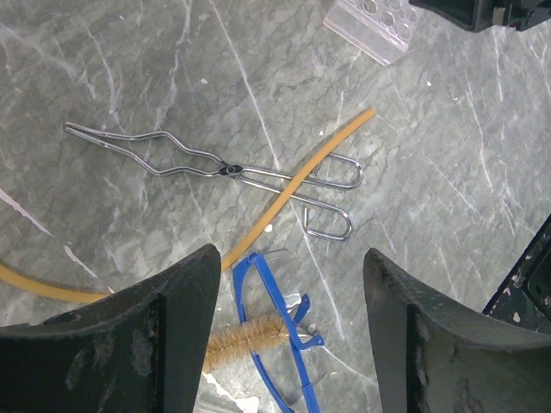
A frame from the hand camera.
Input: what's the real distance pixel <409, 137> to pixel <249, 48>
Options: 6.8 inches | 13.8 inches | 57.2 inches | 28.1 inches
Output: 6.8 inches
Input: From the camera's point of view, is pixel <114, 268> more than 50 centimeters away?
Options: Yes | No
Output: No
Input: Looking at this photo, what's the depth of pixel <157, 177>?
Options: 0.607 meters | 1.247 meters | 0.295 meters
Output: 0.295 meters
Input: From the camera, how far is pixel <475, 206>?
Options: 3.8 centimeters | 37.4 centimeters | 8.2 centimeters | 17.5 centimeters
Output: 37.4 centimeters
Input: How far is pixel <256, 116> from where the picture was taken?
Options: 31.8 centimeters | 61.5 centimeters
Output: 31.8 centimeters
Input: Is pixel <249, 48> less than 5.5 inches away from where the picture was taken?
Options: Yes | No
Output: No
